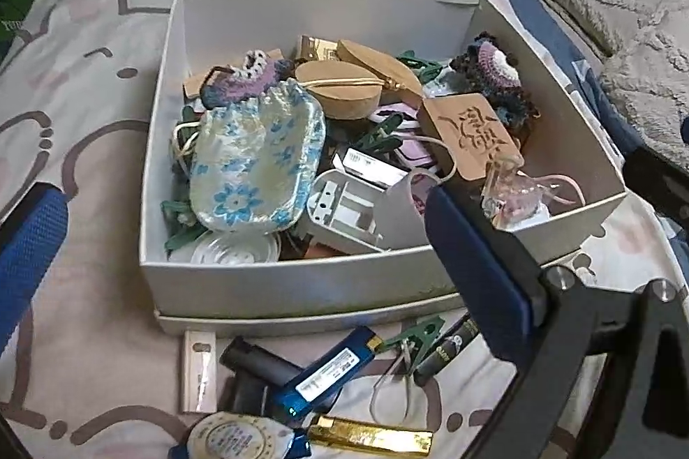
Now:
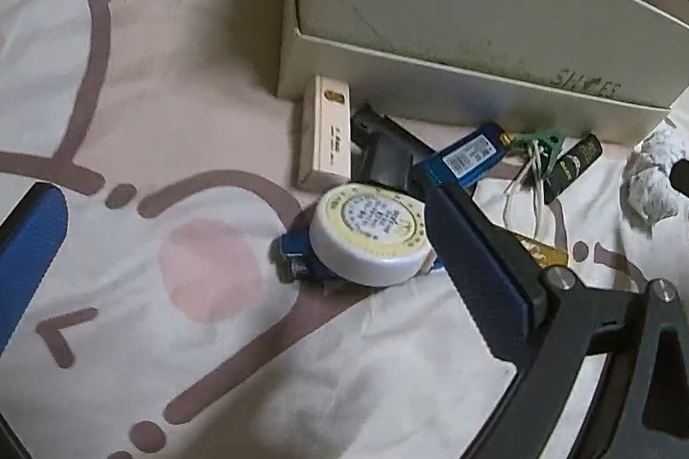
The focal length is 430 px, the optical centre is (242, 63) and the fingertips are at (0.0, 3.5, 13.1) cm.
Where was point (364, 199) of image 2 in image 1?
[226, 426]
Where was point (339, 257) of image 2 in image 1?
out of view
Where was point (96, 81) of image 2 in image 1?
[27, 348]
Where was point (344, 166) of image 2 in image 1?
[209, 403]
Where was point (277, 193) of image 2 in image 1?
[167, 418]
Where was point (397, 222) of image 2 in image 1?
[248, 446]
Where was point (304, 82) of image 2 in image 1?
[181, 330]
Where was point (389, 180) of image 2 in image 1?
[249, 407]
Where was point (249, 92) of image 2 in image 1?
[143, 337]
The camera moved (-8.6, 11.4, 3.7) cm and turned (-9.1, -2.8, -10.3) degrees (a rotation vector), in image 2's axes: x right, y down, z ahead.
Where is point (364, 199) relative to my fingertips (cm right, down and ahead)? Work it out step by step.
Match in image 1: (226, 426)
Lens distortion: too large to triangulate
Estimated depth ≈ 17.2 cm
Right of the camera ≈ 5.2 cm
Down from the camera ≈ 5.8 cm
Offset = (right, down, depth) - fingertips = (5.2, 5.8, 17.2) - (0.0, 3.5, 13.1) = (5.2, 2.3, 4.1) cm
If I closed now, would that point be between the fingertips? no
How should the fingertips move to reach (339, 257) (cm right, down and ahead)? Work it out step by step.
Match in image 1: out of view, so can't triangulate
Estimated depth ≈ 14.6 cm
Right of the camera ≈ 3.6 cm
Down from the camera ≈ 7.3 cm
Offset = (right, down, depth) - fingertips = (3.6, 7.3, 14.6) - (0.0, 3.5, 13.1) = (3.6, 3.8, 1.5) cm
If I closed now, would that point be between the fingertips? no
